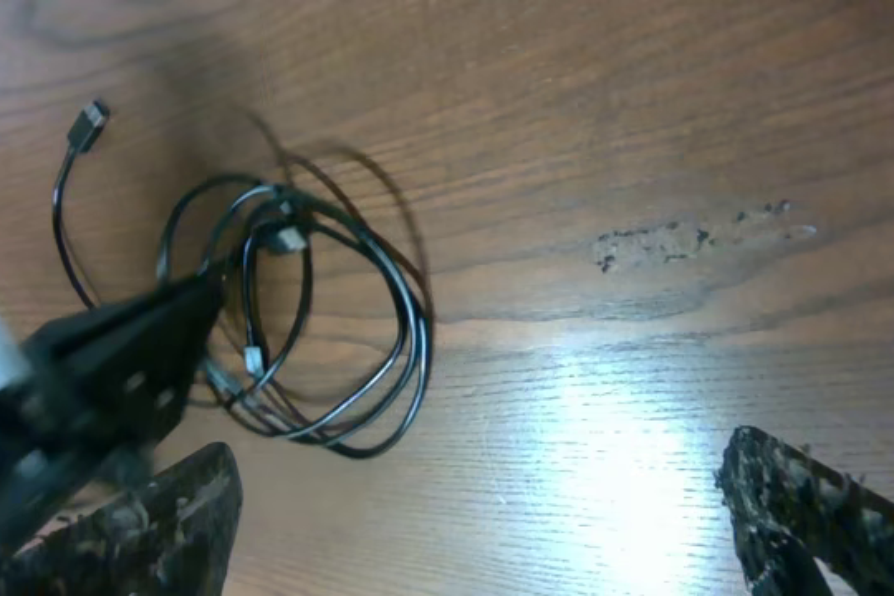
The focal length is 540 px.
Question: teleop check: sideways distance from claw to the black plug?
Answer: Left by 250 mm.

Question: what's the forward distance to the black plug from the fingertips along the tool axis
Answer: Around 288 mm.

